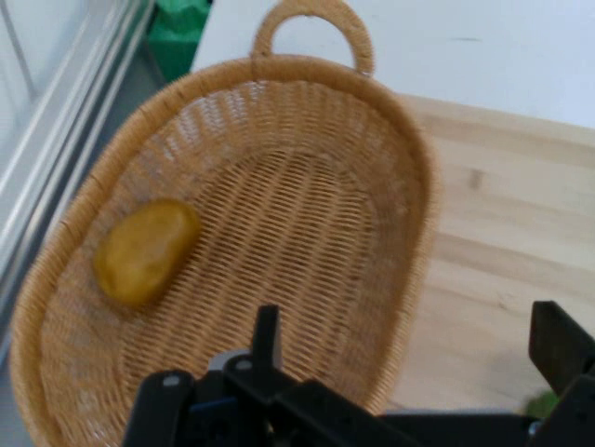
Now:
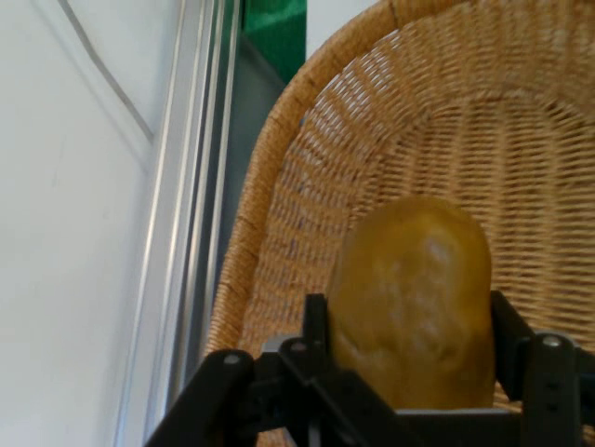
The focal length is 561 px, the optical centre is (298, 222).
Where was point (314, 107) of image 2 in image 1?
[179, 115]
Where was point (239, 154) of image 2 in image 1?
[109, 136]
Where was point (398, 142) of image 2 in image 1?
[236, 164]
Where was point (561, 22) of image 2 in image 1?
[362, 118]
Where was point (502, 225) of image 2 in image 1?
[286, 242]
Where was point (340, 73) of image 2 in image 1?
[206, 97]
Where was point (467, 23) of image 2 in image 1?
[303, 96]
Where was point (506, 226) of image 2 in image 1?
[288, 243]
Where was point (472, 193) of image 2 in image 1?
[275, 215]
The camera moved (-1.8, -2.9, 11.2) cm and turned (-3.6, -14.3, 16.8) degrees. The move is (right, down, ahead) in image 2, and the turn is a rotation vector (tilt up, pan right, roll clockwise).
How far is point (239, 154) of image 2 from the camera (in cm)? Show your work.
Match in image 1: (109, 136)
Lens distortion: small
Without the rotation = (109, 136) rotated by (3.6, 14.3, -16.8) degrees = (232, 142)
Shift in y = 142 − 154 = -12 px
Pixels from centre = 142 − 222 = -80 px
Depth = (focal length × move down − pixels from centre × move ahead) ÷ shift = (561 × (-2.9) − (-80) × 11.2) ÷ (-12) = (-1626.9 − (-896)) ÷ (-12) = -730.9 ÷ (-12) = 60.9 cm
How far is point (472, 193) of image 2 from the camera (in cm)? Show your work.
Match in image 1: (275, 215)
Lens distortion: small
Without the rotation = (275, 215) rotated by (3.6, 14.3, -16.8) degrees = (409, 166)
Shift in x = 409 − 472 = -63 px
Pixels from centre = 409 − 298 = 111 px
Depth = (focal length × move right − pixels from centre × move ahead) ÷ shift = (561 × (-1.8) − 111 × 11.2) ÷ (-63) = (-1009.8 − 1243.2) ÷ (-63) = -2253 ÷ (-63) = 35.8 cm
